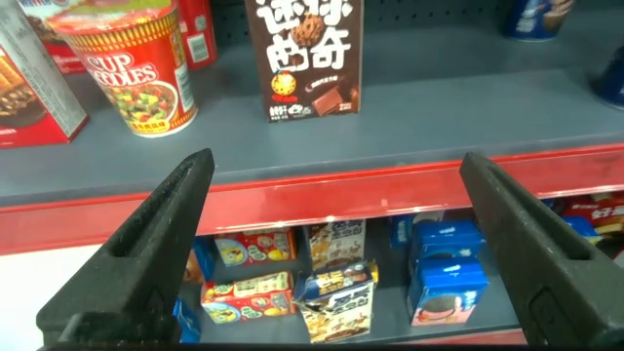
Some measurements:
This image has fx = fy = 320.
how far away is point (110, 109) from point (421, 334)
Report lengths in meters. Round it. Number only.
Answer: 0.52
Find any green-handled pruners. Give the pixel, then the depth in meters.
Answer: Not visible.
Camera-to-point (445, 271) range? Report lengths in meters. Round it. Number only.
Answer: 0.45
Judging from the image, how far is the brown box near (304, 57) from point (533, 151)? Report lengths in meters. Round it. Number only.
Answer: 0.19
